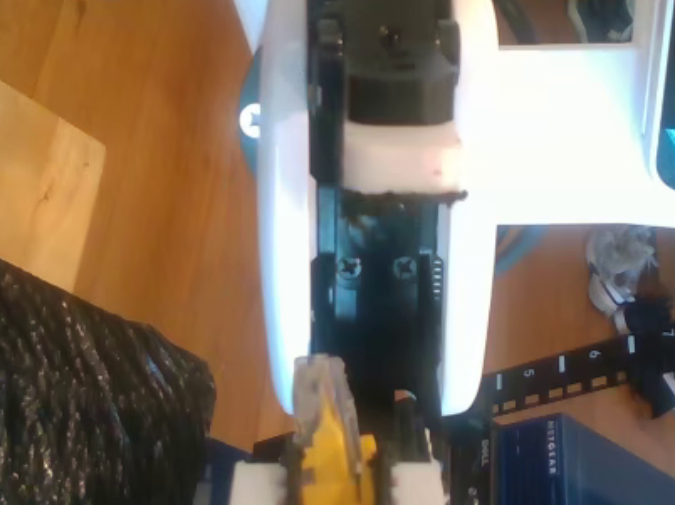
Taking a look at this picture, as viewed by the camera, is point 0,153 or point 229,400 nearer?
point 0,153

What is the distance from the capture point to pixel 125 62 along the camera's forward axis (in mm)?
1931

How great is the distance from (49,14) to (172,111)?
29.0 cm

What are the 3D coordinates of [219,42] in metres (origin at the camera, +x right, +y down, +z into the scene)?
(-0.247, -0.438, 2.148)

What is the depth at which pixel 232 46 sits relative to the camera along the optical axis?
7.144 ft

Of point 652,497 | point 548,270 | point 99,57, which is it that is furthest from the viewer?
point 548,270

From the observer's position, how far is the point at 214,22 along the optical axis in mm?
2155

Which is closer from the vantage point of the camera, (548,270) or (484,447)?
(484,447)

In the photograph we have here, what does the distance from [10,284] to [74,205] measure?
18.1 centimetres

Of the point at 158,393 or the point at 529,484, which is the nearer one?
the point at 529,484

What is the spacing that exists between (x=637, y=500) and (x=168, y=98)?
1.547m

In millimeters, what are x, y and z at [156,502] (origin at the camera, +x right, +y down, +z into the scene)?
(-108, 150, 616)

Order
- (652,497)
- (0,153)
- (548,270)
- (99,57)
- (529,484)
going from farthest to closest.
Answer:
1. (548,270)
2. (99,57)
3. (0,153)
4. (652,497)
5. (529,484)

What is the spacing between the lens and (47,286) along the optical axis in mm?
593

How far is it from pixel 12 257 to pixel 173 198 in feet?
4.089

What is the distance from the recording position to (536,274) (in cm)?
294.5

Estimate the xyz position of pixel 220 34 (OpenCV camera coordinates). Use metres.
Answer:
(-0.245, -0.458, 2.159)

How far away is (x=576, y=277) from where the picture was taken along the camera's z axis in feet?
10.319

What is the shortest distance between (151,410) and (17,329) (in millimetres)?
102

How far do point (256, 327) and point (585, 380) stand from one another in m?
1.468

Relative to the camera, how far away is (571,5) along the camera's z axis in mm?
3780

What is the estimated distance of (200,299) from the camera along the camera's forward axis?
1926mm

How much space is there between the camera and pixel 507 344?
270.6 cm
